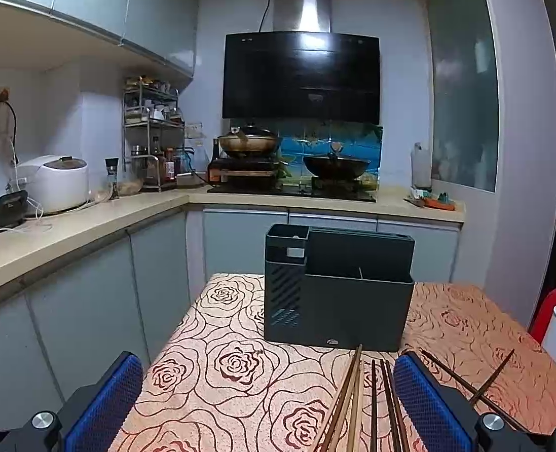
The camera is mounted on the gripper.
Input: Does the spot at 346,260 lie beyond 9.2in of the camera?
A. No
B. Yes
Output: B. Yes
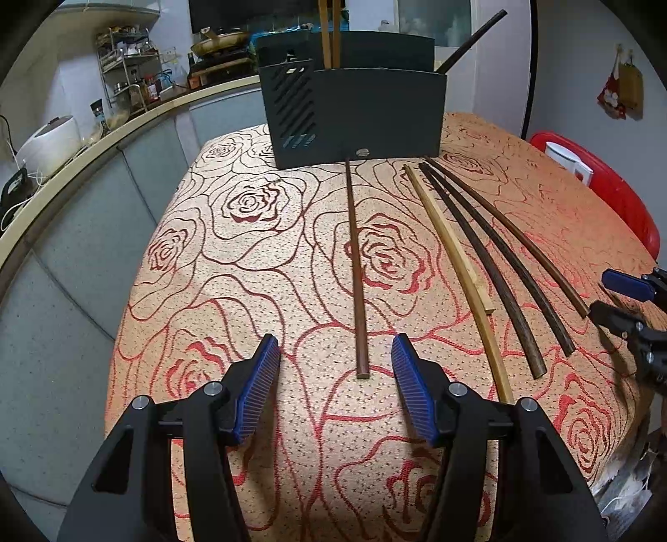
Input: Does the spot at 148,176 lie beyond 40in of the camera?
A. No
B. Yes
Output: A. No
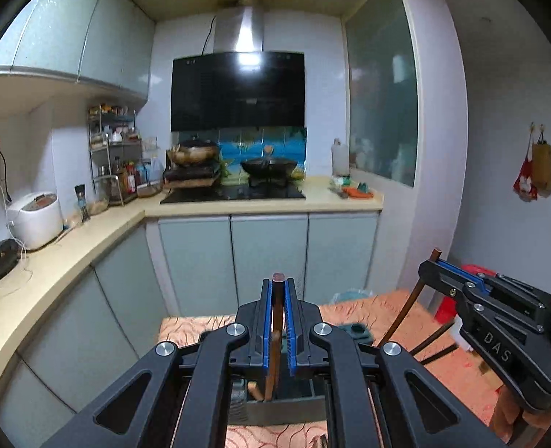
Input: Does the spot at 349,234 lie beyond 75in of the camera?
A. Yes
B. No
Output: B. No
